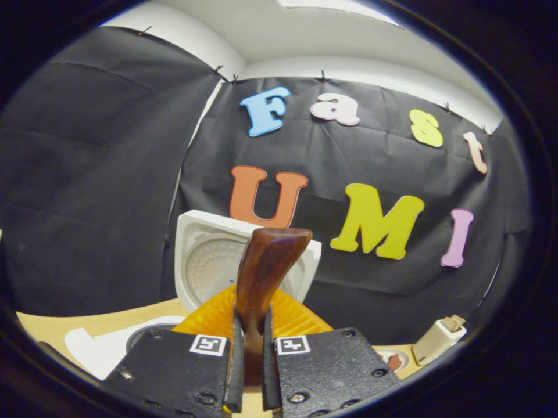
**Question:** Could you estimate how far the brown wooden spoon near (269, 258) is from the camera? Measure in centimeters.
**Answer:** Its depth is about 8 centimeters.

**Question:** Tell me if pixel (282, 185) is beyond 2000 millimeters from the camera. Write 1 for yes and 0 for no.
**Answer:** 0

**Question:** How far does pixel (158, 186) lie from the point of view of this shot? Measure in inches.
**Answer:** The camera is 28 inches from pixel (158, 186).

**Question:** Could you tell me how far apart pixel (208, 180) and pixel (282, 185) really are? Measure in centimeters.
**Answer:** Best guess: 34 centimeters.

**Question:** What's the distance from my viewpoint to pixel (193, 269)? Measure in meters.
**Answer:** 0.29 meters or so.

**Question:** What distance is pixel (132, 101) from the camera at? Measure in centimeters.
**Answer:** Around 56 centimeters.

